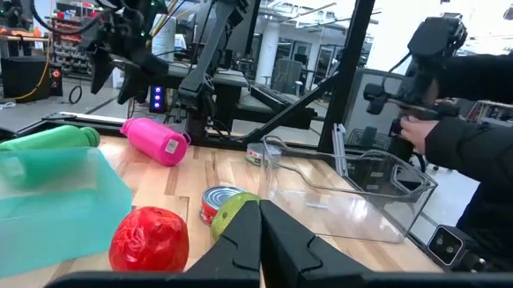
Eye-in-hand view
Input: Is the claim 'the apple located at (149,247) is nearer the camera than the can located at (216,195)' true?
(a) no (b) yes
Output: (b)
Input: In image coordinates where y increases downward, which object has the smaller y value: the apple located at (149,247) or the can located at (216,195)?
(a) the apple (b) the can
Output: (b)
